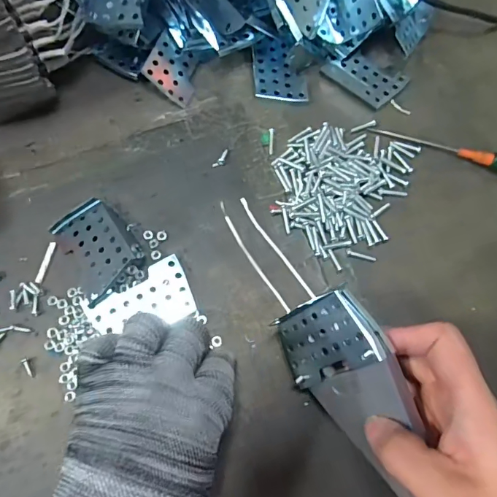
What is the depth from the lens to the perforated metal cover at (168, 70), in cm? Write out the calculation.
Edges: (148, 54), (194, 94)
True size across the view ≈ 5.0 cm
Size in pixels = √((194 - 148)² + (94 - 54)²) = 61 px
Focal length ≈ 430 px
Distance = focal length · true size / size in pixels = 430 · 5.0 / 61 = 35.2 cm
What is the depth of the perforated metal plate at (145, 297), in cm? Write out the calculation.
Edges: (88, 320), (188, 282)
True size across the view ≈ 7.4 cm
Size in pixels = √((188 - 88)² + (320 - 282)²) = 107 px
Distance = focal length · true size / size in pixels = 430 · 7.4 / 107 = 29.7 cm
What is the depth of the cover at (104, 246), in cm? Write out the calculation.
Edges: (77, 206), (124, 290)
True size across the view ≈ 6.8 cm
Size in pixels = √((124 - 77)² + (290 - 206)²) = 96 px
Distance = focal length · true size / size in pixels = 430 · 6.8 / 96 = 30.5 cm
